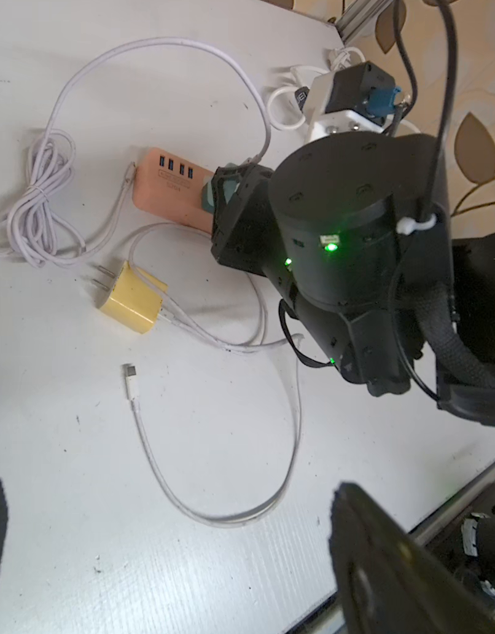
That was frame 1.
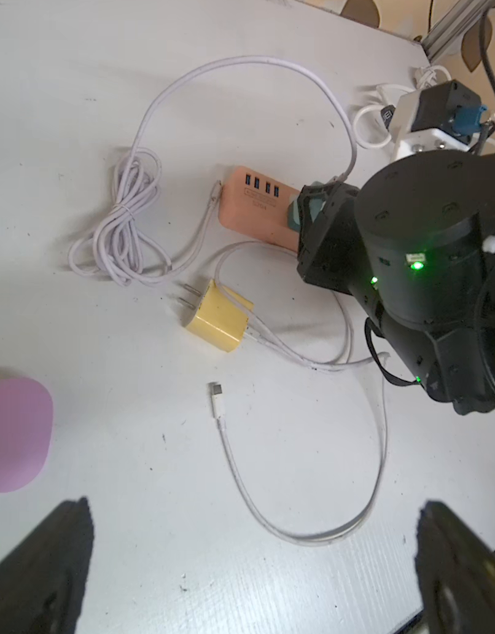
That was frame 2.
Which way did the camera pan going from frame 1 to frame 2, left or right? left
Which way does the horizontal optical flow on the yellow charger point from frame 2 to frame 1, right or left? left
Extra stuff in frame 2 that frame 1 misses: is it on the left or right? left
